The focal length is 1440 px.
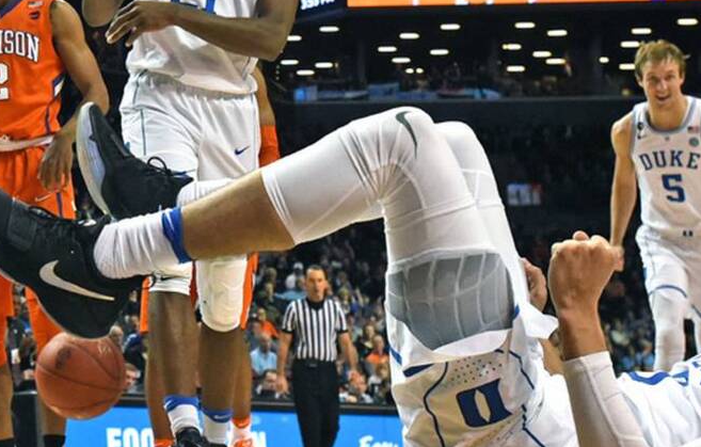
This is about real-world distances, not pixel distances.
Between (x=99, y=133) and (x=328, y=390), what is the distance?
26.8 ft

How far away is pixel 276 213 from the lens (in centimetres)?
296

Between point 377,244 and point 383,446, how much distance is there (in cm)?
1437

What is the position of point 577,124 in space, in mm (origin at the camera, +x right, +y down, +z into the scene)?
(5350, -2335, 33708)

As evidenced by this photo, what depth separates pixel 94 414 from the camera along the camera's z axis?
5.09 m

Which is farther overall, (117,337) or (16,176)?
(117,337)

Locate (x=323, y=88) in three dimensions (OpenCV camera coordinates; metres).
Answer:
(-0.62, -3.13, 33.27)

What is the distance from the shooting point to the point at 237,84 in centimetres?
534

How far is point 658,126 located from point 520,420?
4.92 meters

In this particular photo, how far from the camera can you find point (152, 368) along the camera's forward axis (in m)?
5.30

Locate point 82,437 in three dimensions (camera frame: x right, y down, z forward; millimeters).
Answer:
(-1970, 1579, 10773)

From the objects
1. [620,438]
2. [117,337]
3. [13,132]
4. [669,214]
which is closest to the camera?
[620,438]

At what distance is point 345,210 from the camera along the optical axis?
9.77 feet

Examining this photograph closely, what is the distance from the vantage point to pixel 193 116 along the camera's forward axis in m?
5.23

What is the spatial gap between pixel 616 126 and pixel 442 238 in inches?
203

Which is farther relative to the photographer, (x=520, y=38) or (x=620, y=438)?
(x=520, y=38)

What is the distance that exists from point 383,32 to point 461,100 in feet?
11.1

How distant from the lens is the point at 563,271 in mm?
2701

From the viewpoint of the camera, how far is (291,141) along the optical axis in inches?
1233

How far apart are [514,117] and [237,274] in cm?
2907

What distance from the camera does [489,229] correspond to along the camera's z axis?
3134mm

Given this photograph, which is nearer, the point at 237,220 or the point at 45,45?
the point at 237,220

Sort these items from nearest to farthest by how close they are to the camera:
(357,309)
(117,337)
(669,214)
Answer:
(669,214)
(117,337)
(357,309)
